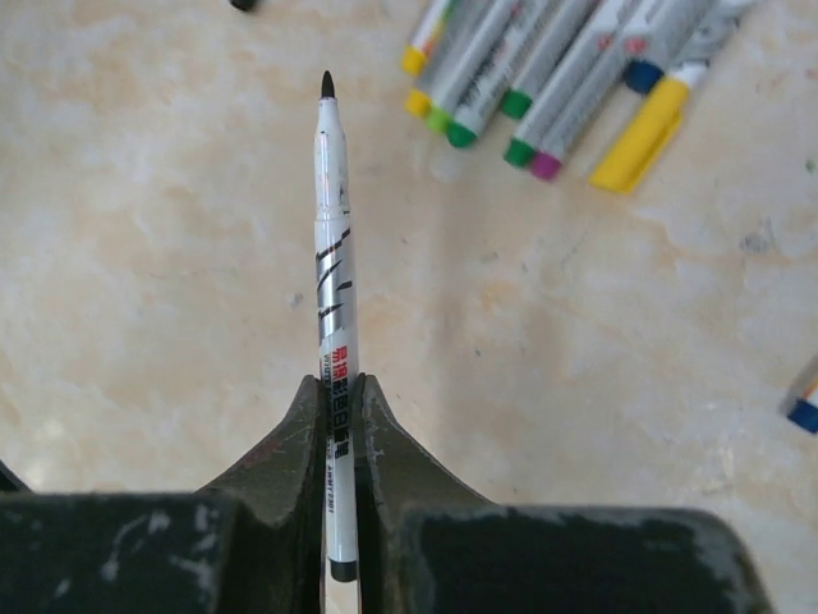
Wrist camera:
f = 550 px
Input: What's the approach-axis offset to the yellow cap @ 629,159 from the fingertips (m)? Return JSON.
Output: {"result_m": 0.078}
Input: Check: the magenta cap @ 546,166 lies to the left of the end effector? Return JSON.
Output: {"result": false}
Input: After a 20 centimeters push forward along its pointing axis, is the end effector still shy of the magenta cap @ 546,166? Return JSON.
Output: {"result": false}
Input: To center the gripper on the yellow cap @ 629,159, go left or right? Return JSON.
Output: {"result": "right"}
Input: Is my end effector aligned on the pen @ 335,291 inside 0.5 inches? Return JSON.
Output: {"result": false}
